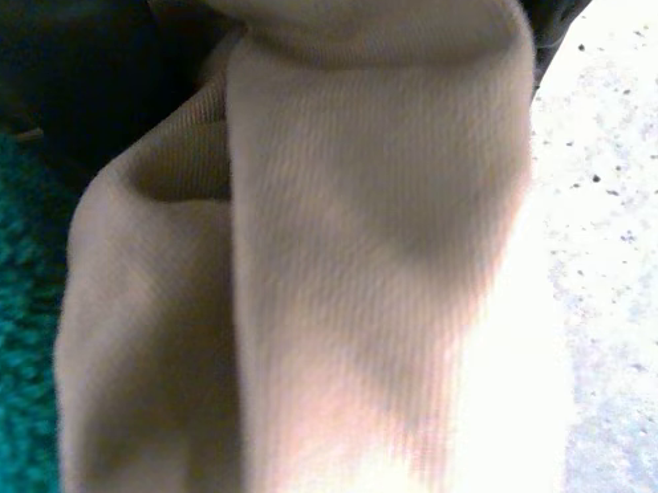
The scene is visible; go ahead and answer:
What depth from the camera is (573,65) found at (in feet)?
1.72

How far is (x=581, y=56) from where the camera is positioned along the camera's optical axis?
52.5 centimetres

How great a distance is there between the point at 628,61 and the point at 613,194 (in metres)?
0.14

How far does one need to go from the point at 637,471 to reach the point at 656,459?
0.065ft

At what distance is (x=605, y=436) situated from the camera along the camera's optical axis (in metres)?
0.51

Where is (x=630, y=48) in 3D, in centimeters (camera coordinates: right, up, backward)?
(29.9, 19.7, -52.4)

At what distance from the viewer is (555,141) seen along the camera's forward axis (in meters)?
0.52

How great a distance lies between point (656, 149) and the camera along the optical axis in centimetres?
51.7

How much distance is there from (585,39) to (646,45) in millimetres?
58

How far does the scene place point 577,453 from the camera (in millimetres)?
506

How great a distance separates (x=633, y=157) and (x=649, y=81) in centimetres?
7.8

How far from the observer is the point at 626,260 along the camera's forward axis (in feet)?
1.68

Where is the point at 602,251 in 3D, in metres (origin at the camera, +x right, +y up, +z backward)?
(0.260, -0.004, -0.513)

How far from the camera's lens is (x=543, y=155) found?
0.52 meters

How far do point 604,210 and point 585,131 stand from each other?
3.08 inches

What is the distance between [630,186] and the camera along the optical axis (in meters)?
0.52

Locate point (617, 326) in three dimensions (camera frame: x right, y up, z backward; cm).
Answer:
(26.8, -7.4, -50.9)
